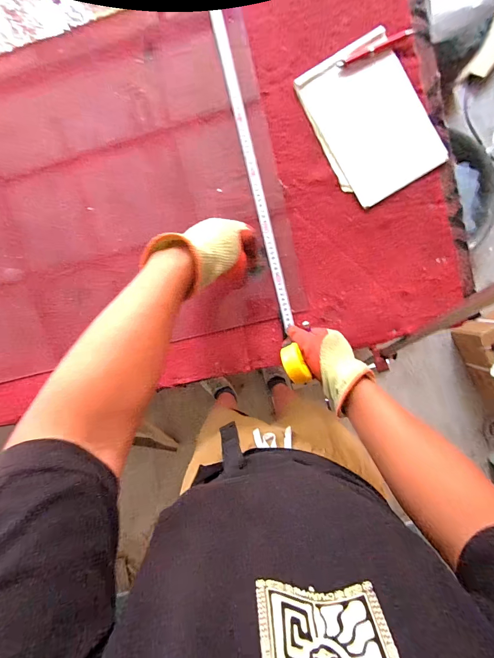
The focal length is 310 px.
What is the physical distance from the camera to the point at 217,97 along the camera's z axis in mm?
573

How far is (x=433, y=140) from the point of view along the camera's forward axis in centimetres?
56.3

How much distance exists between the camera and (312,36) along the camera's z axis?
22.08 inches

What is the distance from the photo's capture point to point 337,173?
0.58 m

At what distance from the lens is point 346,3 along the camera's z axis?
0.56 metres

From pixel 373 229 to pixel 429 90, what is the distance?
26.6cm

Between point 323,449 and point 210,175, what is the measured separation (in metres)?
0.56

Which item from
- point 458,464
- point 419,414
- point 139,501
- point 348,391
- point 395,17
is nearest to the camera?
point 458,464

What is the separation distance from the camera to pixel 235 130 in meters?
0.57

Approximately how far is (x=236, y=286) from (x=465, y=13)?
0.99 m

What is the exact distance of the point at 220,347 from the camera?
610 millimetres

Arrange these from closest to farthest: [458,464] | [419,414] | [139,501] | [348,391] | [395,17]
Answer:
[458,464] < [348,391] < [395,17] < [139,501] < [419,414]

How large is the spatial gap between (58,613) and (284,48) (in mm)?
788

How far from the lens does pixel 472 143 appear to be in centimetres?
128.2

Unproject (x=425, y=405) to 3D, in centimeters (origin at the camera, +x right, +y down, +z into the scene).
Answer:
(82.7, 35.2, 143.8)

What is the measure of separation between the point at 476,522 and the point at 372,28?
777 mm

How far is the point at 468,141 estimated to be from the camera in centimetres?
128.4

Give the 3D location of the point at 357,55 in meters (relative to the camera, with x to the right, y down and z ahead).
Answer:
(0.197, -0.491, 0.557)

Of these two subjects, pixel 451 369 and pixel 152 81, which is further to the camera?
pixel 451 369

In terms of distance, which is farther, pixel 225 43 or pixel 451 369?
pixel 451 369

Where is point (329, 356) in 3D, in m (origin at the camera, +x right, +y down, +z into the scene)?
(0.133, 0.044, 0.501)

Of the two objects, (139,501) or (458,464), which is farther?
(139,501)

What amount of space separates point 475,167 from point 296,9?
3.710ft
